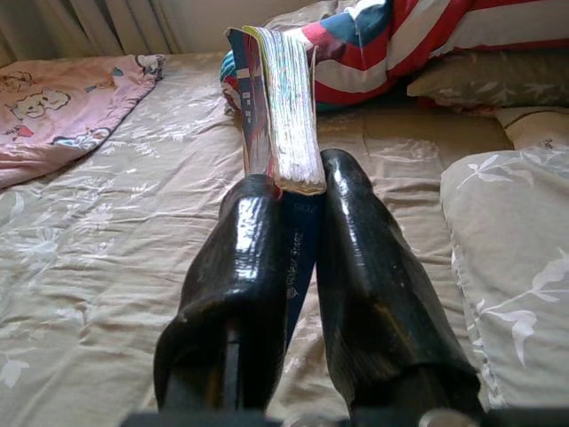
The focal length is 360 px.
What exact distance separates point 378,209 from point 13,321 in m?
0.64

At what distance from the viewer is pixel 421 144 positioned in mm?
754

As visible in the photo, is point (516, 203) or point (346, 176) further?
point (516, 203)

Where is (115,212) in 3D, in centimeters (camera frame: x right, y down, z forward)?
(-33.5, 0.4, 71.0)

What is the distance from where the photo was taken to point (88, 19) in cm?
137.7

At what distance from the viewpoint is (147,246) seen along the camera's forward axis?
626 mm

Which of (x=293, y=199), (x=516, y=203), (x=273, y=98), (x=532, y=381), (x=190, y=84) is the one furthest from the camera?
(x=190, y=84)

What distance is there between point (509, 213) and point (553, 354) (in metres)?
0.19

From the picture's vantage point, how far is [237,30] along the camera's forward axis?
14.6 cm

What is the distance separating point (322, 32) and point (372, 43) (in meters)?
0.12

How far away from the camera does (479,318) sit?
15.84 inches

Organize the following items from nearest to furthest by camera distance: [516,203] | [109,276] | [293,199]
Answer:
[293,199] → [516,203] → [109,276]

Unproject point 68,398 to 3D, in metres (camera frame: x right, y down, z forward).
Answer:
(-0.261, 0.231, 0.433)

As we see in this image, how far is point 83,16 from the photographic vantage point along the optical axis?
53.95 inches

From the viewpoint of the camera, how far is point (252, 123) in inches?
5.90

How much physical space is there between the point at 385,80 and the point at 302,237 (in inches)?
32.03

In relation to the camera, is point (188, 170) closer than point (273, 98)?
No

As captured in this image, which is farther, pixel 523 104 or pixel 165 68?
pixel 165 68

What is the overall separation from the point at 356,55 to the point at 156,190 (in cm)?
52.3

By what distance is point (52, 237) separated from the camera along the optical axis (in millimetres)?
671

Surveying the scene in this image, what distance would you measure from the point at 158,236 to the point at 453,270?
0.49m

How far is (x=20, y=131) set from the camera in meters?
0.97

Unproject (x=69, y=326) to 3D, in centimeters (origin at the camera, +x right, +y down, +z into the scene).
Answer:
(-30.7, 16.9, 51.2)
